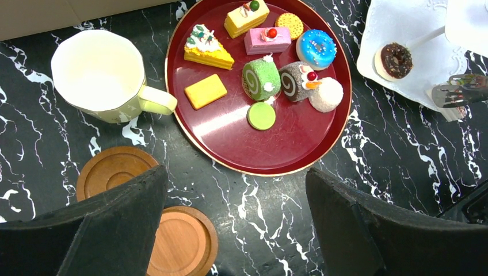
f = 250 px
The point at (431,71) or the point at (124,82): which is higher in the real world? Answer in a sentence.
It's the point at (124,82).
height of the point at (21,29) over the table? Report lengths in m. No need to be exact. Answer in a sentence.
Its height is 0.03 meters.
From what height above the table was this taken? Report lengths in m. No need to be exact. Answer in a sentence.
The camera is at 0.37 meters.
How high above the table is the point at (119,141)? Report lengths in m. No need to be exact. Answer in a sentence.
It's 0.00 meters up.
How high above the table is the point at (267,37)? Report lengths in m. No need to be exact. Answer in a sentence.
It's 0.04 meters up.
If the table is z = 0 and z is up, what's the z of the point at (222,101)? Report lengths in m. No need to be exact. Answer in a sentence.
Its height is 0.00 meters.
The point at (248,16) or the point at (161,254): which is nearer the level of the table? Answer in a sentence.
The point at (161,254) is lower.
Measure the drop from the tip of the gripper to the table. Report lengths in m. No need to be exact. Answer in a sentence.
The tips are 0.22 meters up.
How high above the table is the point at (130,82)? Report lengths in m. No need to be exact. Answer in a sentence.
Its height is 0.11 meters.
